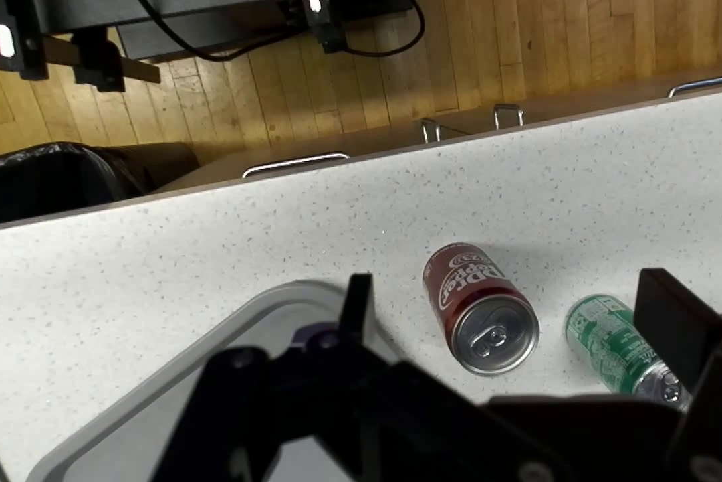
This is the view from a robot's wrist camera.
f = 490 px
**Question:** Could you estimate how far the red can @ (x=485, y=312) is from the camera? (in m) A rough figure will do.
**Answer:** 0.29m

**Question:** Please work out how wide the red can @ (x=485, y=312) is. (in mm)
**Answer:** 49mm

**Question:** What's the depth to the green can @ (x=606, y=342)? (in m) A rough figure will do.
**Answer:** 0.35m

